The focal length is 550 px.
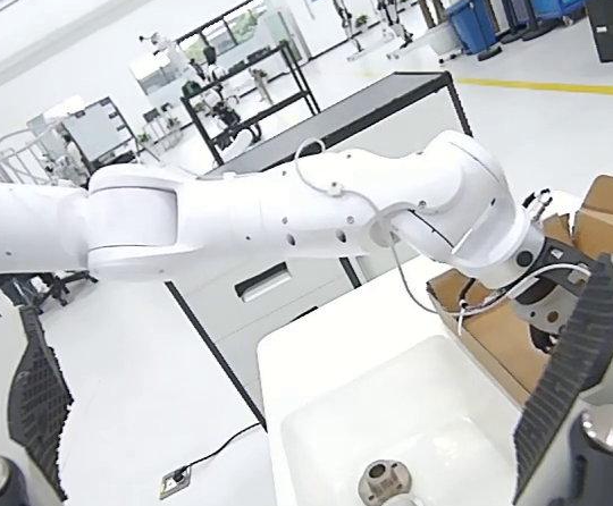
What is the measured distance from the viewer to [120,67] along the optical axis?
257.30 inches

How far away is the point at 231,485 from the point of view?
1.84 metres

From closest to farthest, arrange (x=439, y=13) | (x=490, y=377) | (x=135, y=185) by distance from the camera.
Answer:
(x=135, y=185) < (x=490, y=377) < (x=439, y=13)

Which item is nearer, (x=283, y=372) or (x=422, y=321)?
(x=422, y=321)

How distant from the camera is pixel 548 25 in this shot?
504.0cm

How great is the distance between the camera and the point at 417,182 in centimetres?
46.1

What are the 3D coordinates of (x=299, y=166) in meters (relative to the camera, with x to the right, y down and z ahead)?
(-0.012, -0.079, 0.508)

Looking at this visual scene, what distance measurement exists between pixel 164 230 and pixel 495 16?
17.584 ft

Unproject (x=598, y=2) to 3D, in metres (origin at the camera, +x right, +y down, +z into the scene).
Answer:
(1.915, -1.664, 3.545)

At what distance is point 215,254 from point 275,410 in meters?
0.35

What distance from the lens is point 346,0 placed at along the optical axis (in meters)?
6.57

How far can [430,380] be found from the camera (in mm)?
661

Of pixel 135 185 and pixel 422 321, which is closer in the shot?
pixel 135 185

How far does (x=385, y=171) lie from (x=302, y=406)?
0.40 metres

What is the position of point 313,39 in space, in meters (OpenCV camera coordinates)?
(0.032, -2.595, 6.751)

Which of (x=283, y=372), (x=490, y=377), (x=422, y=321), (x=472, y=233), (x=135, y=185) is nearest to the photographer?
(x=472, y=233)

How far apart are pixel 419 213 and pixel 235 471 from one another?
1671 mm

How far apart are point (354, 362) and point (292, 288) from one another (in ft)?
1.65

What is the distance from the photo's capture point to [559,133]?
9.996ft

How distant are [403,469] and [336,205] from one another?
10.89 inches

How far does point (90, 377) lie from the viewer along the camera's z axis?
3.43 meters

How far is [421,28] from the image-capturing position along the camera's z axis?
602.1 cm
